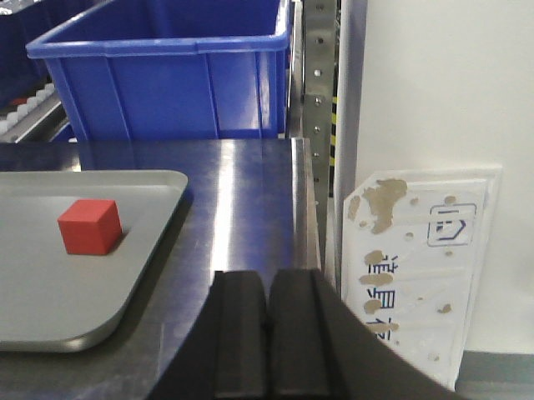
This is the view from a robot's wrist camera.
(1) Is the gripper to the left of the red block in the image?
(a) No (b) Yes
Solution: a
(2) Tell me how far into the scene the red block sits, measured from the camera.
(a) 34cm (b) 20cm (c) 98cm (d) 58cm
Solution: a
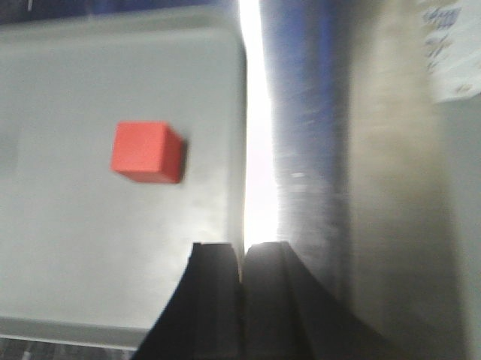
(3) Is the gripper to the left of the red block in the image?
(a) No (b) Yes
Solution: a
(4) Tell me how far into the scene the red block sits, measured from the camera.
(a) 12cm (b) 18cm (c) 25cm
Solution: c
